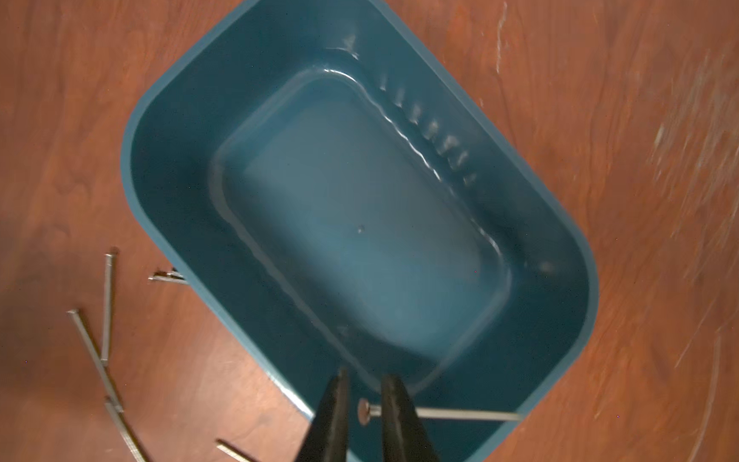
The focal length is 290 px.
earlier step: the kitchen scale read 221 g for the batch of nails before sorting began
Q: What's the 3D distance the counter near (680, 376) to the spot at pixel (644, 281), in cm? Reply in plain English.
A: In the real scene, the counter near (680, 376) and the spot at pixel (644, 281) are separated by 7.5 cm, point to point.
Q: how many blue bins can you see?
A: just one
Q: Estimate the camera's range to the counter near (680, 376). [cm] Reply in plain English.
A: By my estimate, the counter near (680, 376) is 22.5 cm from the camera.
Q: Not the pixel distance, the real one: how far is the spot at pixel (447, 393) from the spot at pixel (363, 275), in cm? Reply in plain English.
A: As the crow flies, the spot at pixel (447, 393) to the spot at pixel (363, 275) is 9.4 cm.
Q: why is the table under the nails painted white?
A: it isn't white, the table is a reddish-brown wood.
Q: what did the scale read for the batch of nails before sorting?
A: 221 g
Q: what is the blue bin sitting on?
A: the blue bin is on a reddish-brown wooden surface.
